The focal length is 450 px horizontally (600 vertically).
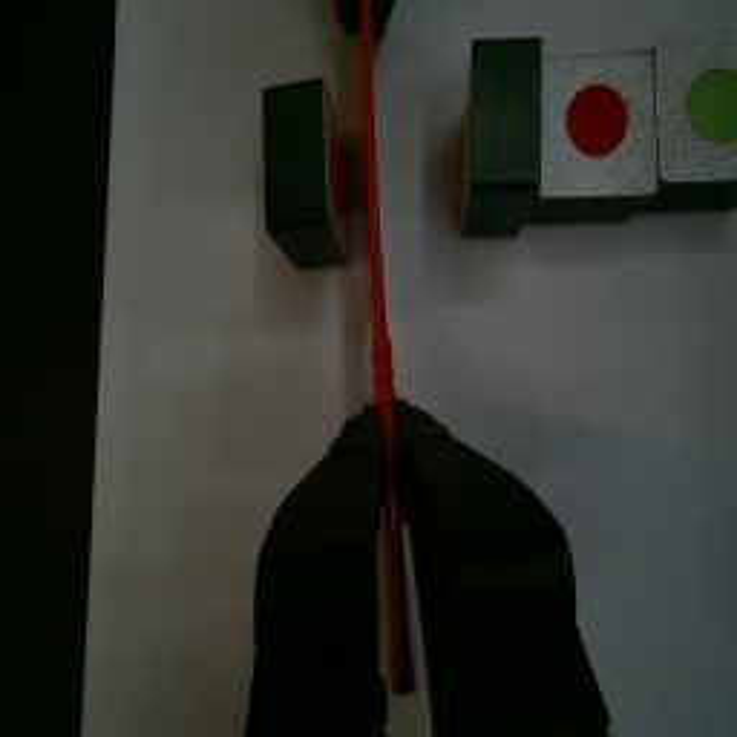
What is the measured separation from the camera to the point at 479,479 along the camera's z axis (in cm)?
9.0

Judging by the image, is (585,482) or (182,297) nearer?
(585,482)

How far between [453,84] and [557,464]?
10.1 cm

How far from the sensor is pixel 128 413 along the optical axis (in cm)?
16.0

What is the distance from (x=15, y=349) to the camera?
167 millimetres

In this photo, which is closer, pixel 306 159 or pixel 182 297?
pixel 306 159

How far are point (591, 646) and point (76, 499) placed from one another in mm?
177

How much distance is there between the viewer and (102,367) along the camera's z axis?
16.2 cm

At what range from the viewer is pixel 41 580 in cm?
15.9

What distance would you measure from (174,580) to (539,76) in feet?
0.53

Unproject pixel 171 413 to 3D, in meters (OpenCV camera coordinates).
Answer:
(-0.071, 0.011, 0.158)

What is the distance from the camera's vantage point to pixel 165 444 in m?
0.16

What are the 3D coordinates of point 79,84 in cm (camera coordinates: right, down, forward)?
(-11.2, -8.2, 17.1)

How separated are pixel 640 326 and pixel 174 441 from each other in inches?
6.22

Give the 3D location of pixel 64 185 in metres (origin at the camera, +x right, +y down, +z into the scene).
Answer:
(-0.116, -0.052, 0.169)

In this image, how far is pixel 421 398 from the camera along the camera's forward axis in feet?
0.48

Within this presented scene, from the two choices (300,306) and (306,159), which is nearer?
(306,159)

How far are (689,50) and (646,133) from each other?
0.02 metres

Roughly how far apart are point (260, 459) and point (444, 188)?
93 millimetres

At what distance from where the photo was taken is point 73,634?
0.16 metres

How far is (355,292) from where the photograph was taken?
0.502ft
